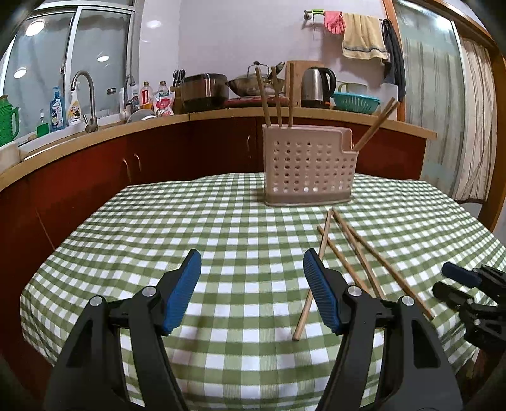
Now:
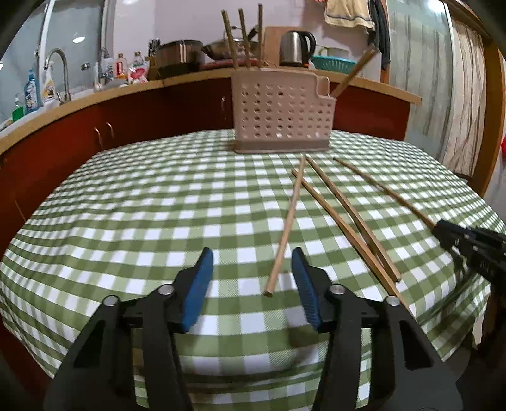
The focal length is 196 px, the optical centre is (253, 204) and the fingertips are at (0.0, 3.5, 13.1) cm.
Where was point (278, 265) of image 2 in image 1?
[304, 318]
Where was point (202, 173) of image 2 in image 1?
[237, 227]
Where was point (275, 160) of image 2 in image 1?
[302, 215]
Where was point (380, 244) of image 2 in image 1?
[387, 297]
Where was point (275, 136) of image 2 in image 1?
[303, 190]
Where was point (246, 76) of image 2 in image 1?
[277, 134]
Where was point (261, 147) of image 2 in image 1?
[289, 200]
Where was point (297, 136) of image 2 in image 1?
[322, 190]
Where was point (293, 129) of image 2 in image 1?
[319, 183]
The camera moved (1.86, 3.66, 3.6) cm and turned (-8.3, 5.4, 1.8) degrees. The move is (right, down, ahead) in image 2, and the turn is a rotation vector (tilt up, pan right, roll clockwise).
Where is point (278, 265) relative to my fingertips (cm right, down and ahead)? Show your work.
Same point in image 1: (304, 318)
Lens distortion: too large to triangulate
Depth ≈ 14.2 cm
Right of the camera ≈ 1.9 cm
Down from the camera ≈ 4.7 cm
Offset = (right, down, depth) - fingertips = (1.9, 4.7, 14.2) - (0.0, 3.5, 13.1) = (1.9, 1.2, 1.1) cm
Between the fingers? maybe
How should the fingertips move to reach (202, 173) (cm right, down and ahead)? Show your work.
Same point in image 1: (237, 227)
Lens distortion: too large to triangulate
Depth ≈ 27.2 cm
Right of the camera ≈ -7.2 cm
Down from the camera ≈ -4.4 cm
Offset = (right, down, depth) - fingertips = (-7.2, -4.4, 27.2) - (0.0, 3.5, 13.1) = (-7.2, -7.9, 14.1) cm
Between the fingers? no
